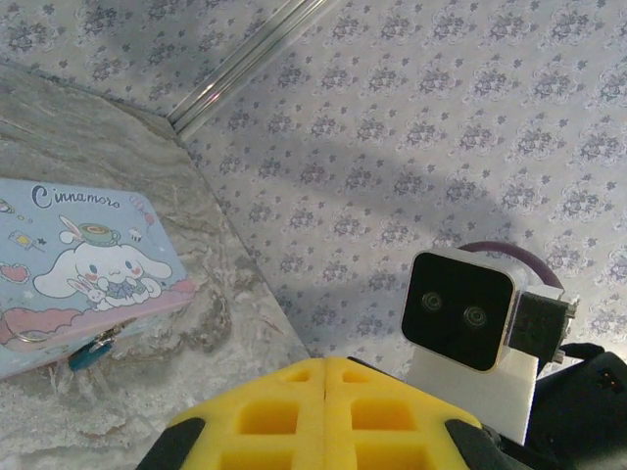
From the viewpoint of this shot, is the surface at x=483, y=232 under 33cm away? no
Which is at a greater distance from the camera, the surface at x=245, y=393 or the surface at x=308, y=117? The surface at x=308, y=117 is further.
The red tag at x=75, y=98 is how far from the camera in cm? This image doesn't seem to have a red tag in it.
Find the depth of the tin at x=78, y=264. Report lengths in cm. Depth: 29.3cm.
